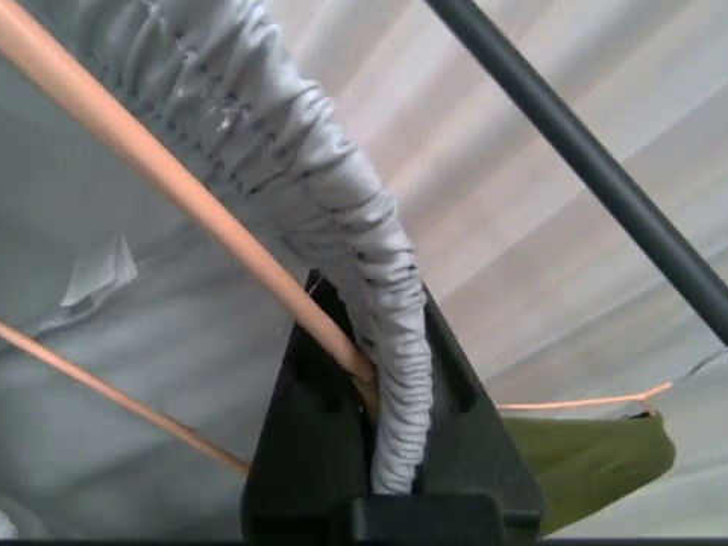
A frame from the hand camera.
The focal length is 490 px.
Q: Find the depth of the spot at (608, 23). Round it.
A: Approximately 84 cm
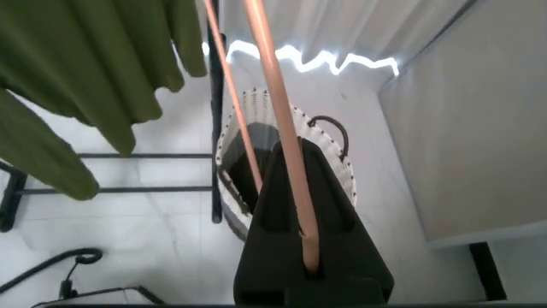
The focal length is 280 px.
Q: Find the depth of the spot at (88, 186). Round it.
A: Approximately 74 cm
